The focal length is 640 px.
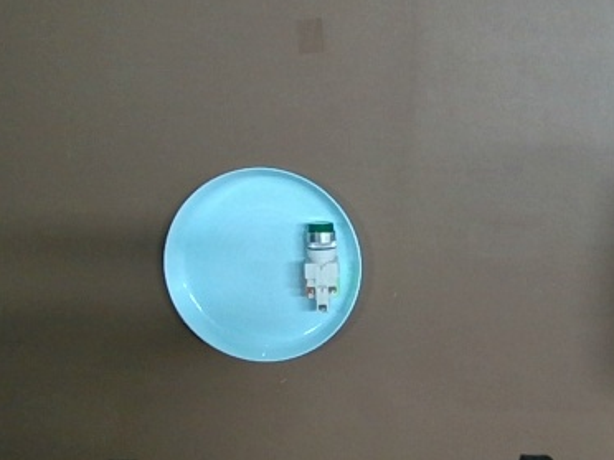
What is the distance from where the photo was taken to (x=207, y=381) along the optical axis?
64.8cm

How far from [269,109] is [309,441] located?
32.9cm

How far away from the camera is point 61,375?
66.5 cm

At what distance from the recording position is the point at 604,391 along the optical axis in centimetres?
59.9

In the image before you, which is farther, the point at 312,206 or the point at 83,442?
the point at 83,442

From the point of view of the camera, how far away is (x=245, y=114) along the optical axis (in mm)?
602

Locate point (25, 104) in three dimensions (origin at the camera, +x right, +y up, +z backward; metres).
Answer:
(-0.261, 0.117, -0.626)

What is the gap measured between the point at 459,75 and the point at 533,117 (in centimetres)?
7.9

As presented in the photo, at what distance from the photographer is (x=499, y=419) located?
24.30 inches

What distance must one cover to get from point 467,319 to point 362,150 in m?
0.191

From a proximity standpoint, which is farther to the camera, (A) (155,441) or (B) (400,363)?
(A) (155,441)

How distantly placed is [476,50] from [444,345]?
0.280m

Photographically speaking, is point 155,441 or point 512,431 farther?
point 155,441

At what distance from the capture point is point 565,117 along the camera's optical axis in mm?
566

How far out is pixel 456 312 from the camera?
1.991ft

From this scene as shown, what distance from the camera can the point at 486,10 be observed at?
56.1 centimetres

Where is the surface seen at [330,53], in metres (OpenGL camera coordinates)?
(0.023, 0.161, -0.584)

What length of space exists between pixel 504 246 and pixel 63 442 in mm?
485

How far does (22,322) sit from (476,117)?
484 mm

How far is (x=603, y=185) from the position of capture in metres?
0.571

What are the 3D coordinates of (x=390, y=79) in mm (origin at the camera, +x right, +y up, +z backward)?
(77, 137, -581)
